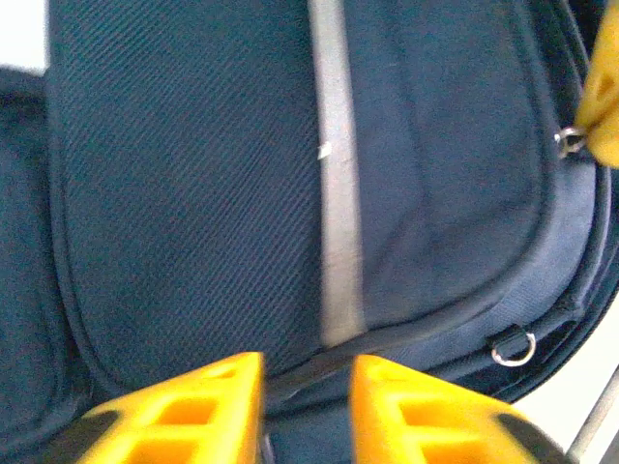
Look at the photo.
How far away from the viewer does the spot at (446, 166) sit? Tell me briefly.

That's 12.0 centimetres.

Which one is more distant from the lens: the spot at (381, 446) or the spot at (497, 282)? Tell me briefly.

Farther: the spot at (497, 282)

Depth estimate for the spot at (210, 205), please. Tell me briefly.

About 12.4 centimetres from the camera.

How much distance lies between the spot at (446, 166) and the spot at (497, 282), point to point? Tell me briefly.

Just about 3.9 centimetres.

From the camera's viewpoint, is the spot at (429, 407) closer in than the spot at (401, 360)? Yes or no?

Yes

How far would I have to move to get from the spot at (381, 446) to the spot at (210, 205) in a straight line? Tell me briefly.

That's roughly 8.8 centimetres.

